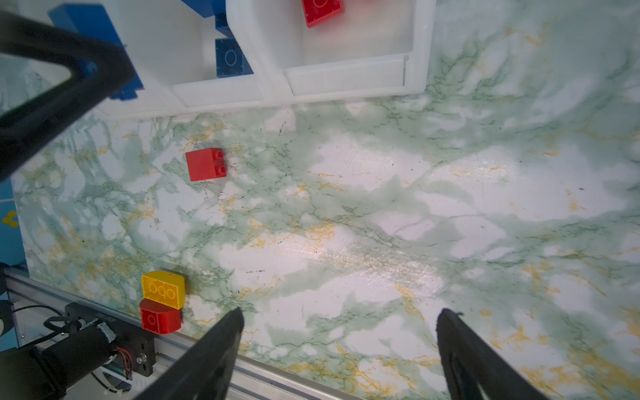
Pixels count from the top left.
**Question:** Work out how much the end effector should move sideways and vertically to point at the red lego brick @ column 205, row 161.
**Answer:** It needs 142 mm to the left and 8 mm up.

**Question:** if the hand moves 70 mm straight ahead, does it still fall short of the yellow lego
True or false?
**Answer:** true

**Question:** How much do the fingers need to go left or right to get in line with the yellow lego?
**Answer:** 223 mm to the left, roughly.

